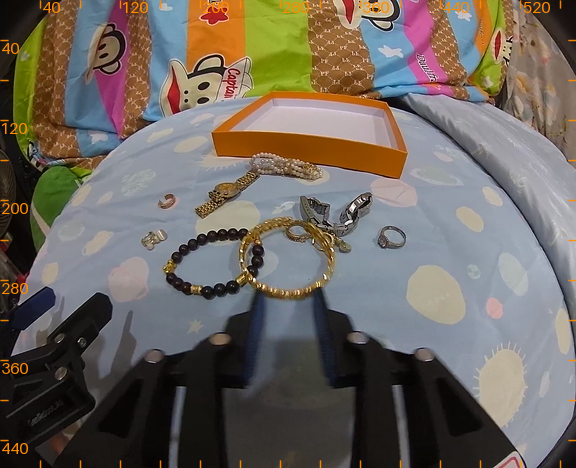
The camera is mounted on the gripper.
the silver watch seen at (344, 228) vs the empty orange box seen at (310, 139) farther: The empty orange box
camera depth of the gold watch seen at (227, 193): 0.184m
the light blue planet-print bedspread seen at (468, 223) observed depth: 0.159m
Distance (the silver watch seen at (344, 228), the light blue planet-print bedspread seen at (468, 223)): 0.130m
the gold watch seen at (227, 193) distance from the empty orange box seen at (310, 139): 0.090m
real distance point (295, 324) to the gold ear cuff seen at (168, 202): 0.161m
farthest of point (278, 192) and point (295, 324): Point (278, 192)
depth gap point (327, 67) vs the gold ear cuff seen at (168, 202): 0.195m
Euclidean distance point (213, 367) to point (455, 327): 0.138m
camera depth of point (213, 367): 0.062m
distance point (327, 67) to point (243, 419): 0.580m
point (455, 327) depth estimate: 0.106m
